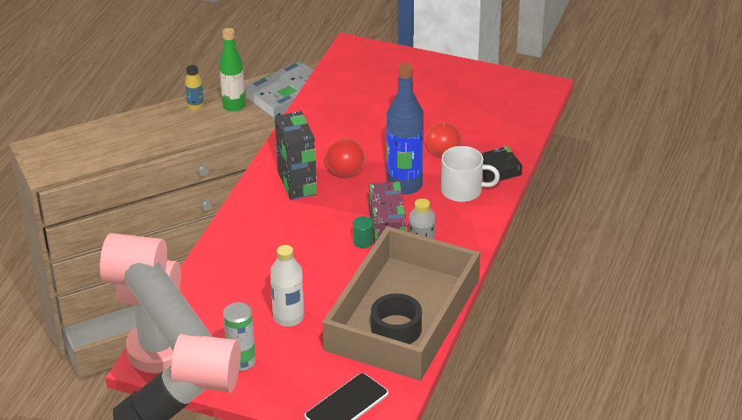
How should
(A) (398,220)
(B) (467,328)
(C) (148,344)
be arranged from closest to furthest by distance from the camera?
(C) (148,344) < (A) (398,220) < (B) (467,328)

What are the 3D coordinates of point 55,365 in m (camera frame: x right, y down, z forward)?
(-0.848, 0.418, 4.384)

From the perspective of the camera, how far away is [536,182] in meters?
4.960

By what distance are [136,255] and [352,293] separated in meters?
0.487

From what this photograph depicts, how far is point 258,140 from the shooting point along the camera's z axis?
4214 millimetres

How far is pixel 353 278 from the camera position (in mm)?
3135

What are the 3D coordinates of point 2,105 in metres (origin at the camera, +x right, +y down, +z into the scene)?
(-1.195, -0.339, 5.283)

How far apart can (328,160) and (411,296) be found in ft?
1.357

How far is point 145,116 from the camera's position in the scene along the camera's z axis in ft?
13.898

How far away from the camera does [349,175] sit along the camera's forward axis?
3.468 m

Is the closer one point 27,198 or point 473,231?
point 473,231

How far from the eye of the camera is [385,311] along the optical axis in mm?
3144

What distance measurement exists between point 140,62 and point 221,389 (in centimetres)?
292.6

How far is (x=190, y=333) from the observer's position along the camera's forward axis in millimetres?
2717

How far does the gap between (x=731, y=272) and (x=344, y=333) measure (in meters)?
1.934

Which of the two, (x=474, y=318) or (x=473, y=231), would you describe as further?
(x=474, y=318)

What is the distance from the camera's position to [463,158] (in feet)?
11.341
